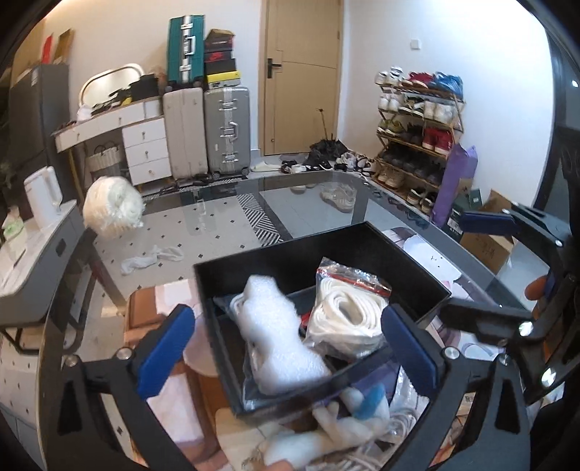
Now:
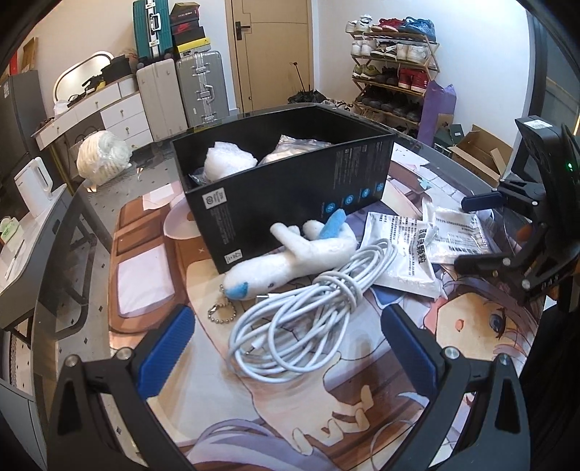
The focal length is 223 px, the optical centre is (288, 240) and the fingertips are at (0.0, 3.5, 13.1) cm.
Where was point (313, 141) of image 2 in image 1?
[357, 274]
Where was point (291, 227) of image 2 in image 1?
[330, 405]
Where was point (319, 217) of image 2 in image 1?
[358, 380]
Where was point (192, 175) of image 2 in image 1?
[217, 300]
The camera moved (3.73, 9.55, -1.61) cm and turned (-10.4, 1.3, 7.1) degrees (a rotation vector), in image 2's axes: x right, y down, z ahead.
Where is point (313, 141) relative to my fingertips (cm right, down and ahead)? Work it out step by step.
In image 1: (357, 274)
Lens distortion: too large to triangulate
Estimated depth ≈ 22.4 cm
Right of the camera ≈ 2.7 cm
Down from the camera ≈ -10.7 cm
Offset = (right, down, depth) - fingertips = (2.7, -10.7, 22.4) - (0.0, 3.5, 13.1) = (2.7, -14.2, 9.3) cm
Is that point where the fingertips would close? no
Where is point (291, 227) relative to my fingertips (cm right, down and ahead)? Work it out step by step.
In image 1: (330, 405)
Lens distortion: too large to triangulate
Estimated depth ≈ 15.4 cm
Right of the camera = (x - centre x) * depth / focal length = (291 - 288) * 15.4 / 223 = 0.2 cm
Down from the camera = (y - centre y) * depth / focal length = (227 - 240) * 15.4 / 223 = -0.9 cm
Offset = (right, down, depth) - fingertips = (0.2, -0.9, 15.4) - (0.0, 3.5, 13.1) = (0.2, -4.4, 2.3) cm
Is that point where the fingertips would close? no
